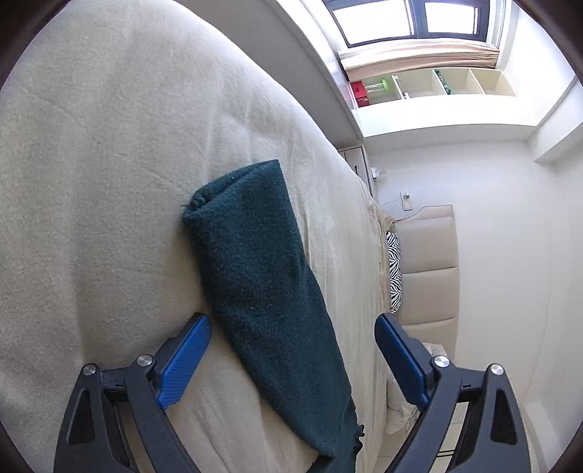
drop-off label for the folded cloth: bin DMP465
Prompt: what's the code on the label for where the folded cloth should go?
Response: the label says DMP465.

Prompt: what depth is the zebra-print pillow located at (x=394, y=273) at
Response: 5.0ft

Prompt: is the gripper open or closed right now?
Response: it's open, with a wide gap between its two fingers.

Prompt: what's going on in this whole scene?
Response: it's a tilted view of a bedroom, with a long dark teal cloth lying across a beige bed. a black and white patterned pillow and a padded headboard are farther back, and there are shelves and a window near the top. two dark gripper fingers with blue tips reach in from the bottom.

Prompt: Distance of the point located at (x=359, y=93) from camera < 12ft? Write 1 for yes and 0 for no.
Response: 1

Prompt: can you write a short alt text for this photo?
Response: a dark teal piece of cloth lies stretched out on a beige surface in a bedroom, with a blue-tipped gripper in front.

